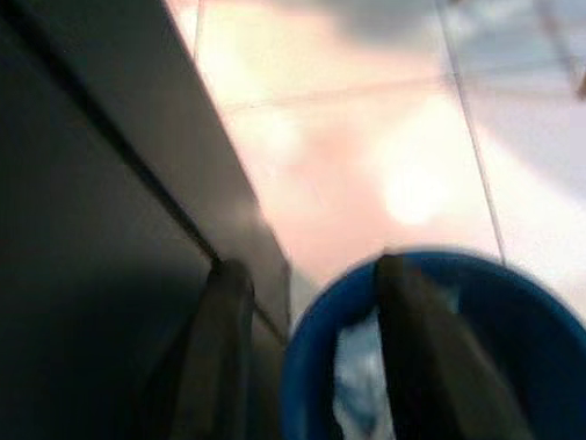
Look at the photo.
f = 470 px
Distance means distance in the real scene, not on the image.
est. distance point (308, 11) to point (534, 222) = 62.4 centimetres
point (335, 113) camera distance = 87.6 centimetres
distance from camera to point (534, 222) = 73.4 centimetres
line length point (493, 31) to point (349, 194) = 44.1 centimetres
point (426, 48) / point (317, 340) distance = 67.2 centimetres
